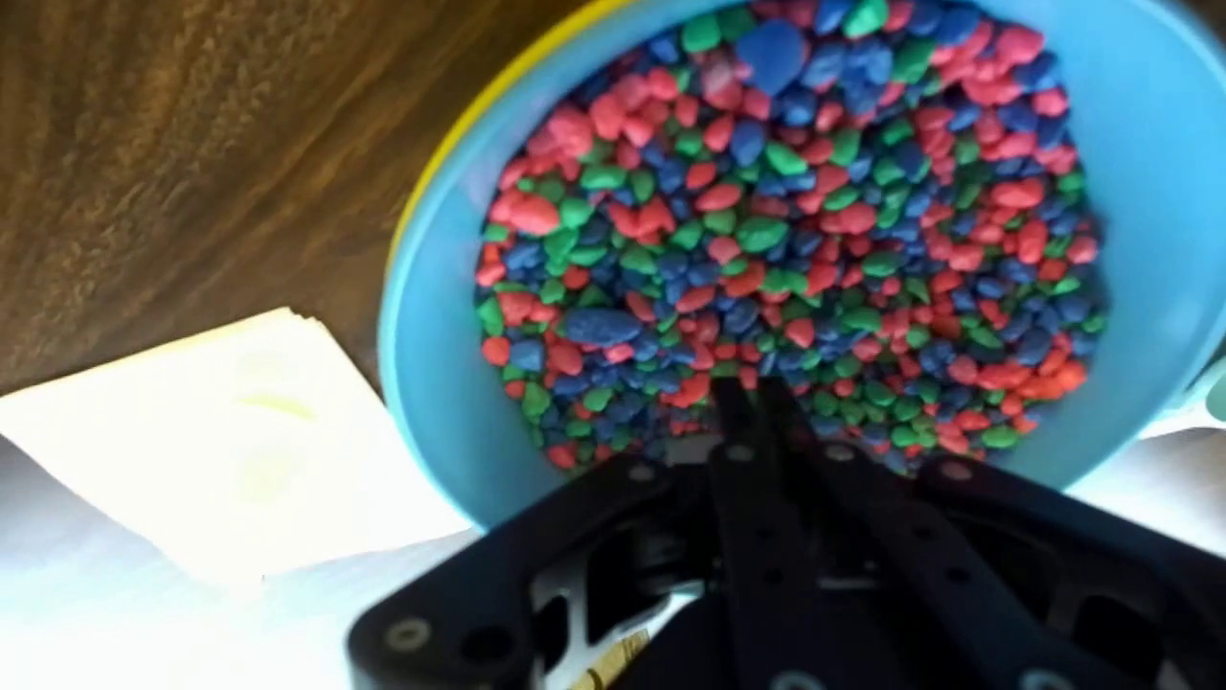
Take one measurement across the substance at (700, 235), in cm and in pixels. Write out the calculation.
Real size ≈ 13.8 cm
Opposite edges: (484, 235), (1096, 235)
Size in the image = 1096 - 484 = 612 px
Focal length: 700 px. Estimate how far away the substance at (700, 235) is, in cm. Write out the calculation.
Distance = focal length × real size / size in the image = 700 × 13.8 / 612 = 15.8 cm
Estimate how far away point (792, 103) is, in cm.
13.2
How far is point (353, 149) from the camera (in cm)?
18.2
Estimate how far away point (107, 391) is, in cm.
23.2
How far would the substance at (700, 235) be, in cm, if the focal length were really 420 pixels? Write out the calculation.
Distance = focal length × real size / size in the image = 420 × 13.8 / 612 = 9.5 cm
